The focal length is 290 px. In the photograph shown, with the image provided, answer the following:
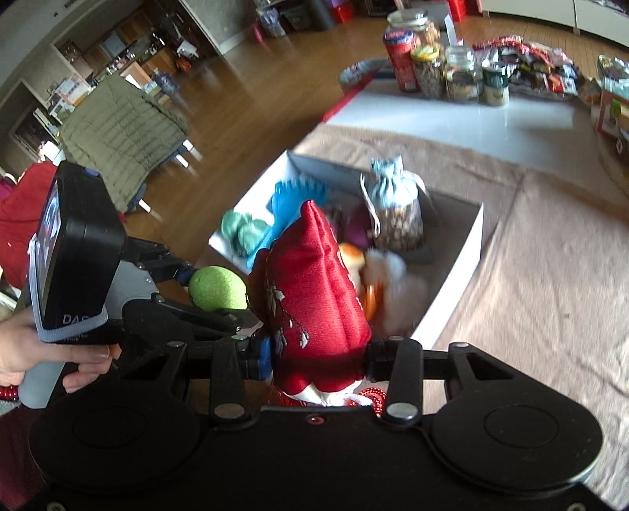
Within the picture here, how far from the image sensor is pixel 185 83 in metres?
3.21

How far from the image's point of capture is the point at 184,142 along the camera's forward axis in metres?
1.43

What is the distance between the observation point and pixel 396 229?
0.990 ft

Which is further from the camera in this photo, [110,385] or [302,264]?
[302,264]

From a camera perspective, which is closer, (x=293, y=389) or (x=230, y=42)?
(x=293, y=389)

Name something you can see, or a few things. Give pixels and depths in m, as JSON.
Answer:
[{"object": "pouch", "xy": [315, 299], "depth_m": 0.104}, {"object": "red can", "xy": [401, 59], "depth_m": 0.496}, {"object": "beige tablecloth", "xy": [550, 256], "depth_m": 0.289}]

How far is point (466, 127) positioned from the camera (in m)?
0.45

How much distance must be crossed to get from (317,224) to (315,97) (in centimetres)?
147.9

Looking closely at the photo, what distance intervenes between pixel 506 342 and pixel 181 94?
3.84 metres

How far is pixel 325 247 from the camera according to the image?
4.26 inches

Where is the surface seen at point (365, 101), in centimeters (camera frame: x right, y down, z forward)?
(11.0, -38.2, 62.1)

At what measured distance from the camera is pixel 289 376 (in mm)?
107

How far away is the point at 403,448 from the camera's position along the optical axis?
0.152 ft

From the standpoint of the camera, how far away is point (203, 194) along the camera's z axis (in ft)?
4.28

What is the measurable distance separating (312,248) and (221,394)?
60 mm

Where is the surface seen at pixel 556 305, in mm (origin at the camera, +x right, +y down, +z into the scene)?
(281, 52, 261)

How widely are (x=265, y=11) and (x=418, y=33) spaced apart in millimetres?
2941

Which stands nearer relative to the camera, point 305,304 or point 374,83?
point 305,304
